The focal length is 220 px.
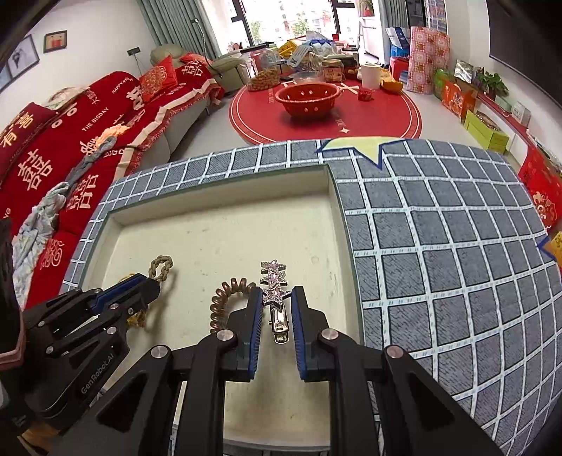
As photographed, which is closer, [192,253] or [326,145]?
[192,253]

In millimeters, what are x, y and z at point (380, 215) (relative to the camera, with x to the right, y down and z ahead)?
(98, -23, 183)

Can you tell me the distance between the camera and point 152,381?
1.85 inches

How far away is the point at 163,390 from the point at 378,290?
15.1 centimetres

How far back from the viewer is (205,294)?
0.174m

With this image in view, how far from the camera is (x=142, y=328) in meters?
0.165

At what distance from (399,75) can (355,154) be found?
2.382 metres

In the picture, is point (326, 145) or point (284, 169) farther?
point (326, 145)

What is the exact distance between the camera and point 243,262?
18.4 cm

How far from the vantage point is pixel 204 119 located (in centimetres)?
180.1

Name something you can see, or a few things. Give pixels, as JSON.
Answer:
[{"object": "cream tray", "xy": [328, 182]}]

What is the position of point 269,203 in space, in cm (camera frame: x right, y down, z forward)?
(-0.6, -3.6, 21.4)

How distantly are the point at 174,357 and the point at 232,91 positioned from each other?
97.99 inches

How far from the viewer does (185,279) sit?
0.186 meters

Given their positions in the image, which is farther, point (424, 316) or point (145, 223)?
point (145, 223)

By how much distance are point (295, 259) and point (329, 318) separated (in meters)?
0.056

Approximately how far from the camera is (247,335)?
76 millimetres

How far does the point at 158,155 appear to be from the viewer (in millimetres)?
1078
